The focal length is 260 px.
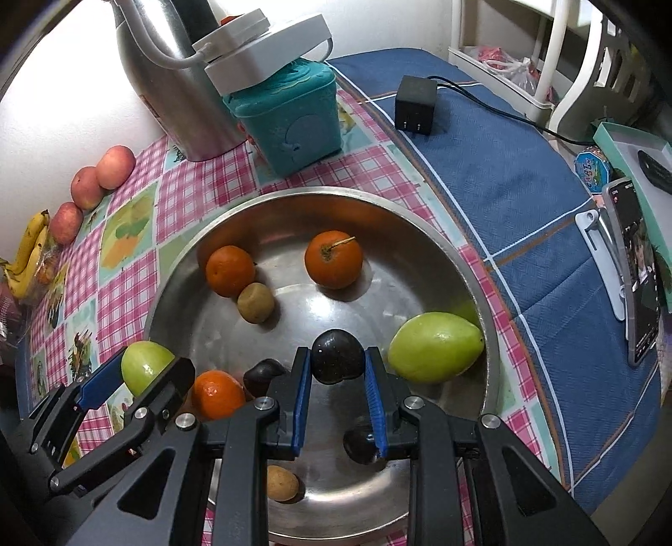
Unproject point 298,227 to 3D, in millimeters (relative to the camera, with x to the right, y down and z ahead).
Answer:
(-26, -44, 181)

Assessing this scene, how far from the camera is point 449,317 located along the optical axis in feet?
0.401

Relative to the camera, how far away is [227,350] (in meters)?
0.175

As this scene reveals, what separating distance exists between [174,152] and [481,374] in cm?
42.1

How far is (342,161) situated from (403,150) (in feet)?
0.192

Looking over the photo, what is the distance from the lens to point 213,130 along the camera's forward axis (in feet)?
0.716

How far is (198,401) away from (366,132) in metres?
0.269

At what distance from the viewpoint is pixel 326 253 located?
0.151 metres

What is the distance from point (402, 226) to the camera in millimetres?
152

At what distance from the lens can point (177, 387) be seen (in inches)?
4.33

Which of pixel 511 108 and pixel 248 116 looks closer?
pixel 248 116

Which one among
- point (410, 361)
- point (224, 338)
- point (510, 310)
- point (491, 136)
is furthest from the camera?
point (491, 136)

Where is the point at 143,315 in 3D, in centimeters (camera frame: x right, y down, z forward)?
(-18.5, 2.5, 19.7)

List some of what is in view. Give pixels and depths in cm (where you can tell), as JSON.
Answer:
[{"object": "phone", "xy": [639, 269]}, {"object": "bowl", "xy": [392, 262], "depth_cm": 16.8}, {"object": "black charger", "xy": [416, 111], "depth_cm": 18.8}, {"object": "small brown fruit", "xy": [282, 483], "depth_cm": 12.1}, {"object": "brown kiwi-like fruit", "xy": [255, 303], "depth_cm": 15.9}, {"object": "dark round fruit", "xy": [338, 361], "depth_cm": 11.3}]

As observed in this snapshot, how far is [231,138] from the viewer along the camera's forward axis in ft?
0.777

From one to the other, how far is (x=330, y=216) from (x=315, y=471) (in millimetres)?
174

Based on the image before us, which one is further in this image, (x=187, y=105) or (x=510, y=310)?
(x=187, y=105)

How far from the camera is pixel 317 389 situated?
0.517 feet
